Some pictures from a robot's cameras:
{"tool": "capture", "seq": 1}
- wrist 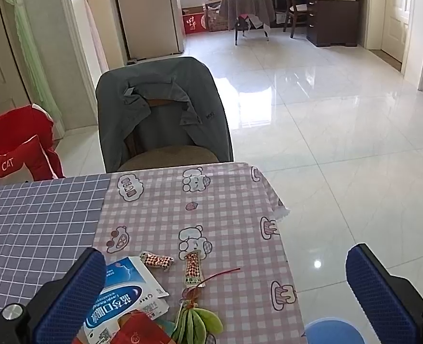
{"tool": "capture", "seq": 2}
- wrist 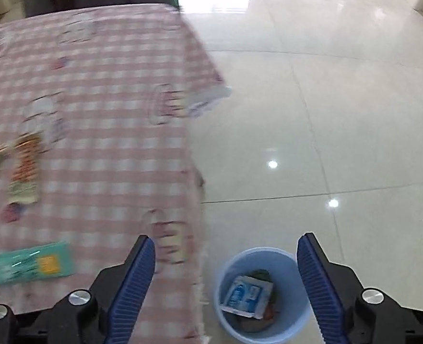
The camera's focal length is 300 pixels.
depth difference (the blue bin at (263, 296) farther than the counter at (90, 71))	0.46 metres
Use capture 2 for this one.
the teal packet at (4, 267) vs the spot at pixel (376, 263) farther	the spot at pixel (376, 263)
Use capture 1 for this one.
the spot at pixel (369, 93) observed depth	2.38 metres
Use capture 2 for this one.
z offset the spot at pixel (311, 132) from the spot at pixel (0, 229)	0.96 metres
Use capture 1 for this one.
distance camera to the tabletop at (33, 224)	0.63 metres
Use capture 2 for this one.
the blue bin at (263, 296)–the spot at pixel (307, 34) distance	1.42 metres
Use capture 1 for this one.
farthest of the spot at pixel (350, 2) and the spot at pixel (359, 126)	the spot at pixel (350, 2)
